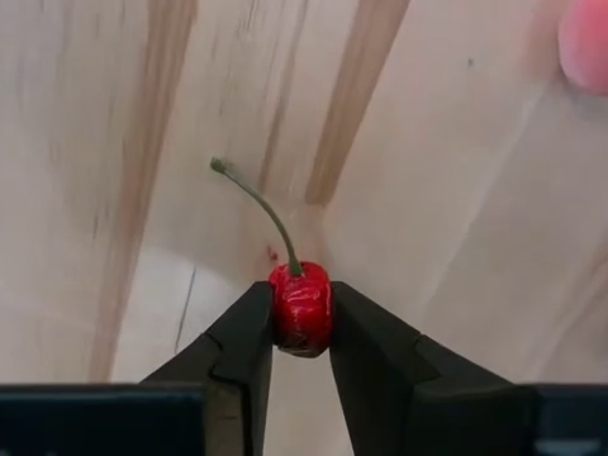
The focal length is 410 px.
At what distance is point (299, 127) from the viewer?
96 millimetres

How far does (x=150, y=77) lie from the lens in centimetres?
8.3

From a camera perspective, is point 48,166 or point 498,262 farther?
point 498,262

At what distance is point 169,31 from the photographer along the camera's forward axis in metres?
0.081

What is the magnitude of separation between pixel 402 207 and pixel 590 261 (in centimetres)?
7.0

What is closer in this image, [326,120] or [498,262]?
[326,120]

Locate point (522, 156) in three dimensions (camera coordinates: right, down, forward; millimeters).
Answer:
(57, -19, 113)

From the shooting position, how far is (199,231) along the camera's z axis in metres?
0.100

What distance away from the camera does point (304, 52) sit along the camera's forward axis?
89 mm

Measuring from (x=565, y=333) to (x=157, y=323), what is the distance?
135 mm

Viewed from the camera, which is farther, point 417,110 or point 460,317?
point 460,317

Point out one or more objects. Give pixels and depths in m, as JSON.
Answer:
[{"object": "thin stem", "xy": [281, 231], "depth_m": 0.105}, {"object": "small red cherry", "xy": [302, 308], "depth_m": 0.096}]

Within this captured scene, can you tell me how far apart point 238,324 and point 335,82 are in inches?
2.24

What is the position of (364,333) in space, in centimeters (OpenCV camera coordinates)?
(1.1, 2.0, 7.7)

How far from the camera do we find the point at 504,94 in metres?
0.105

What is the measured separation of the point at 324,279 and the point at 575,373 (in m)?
0.117

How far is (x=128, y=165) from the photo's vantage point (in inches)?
3.53

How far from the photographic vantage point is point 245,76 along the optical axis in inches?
3.47
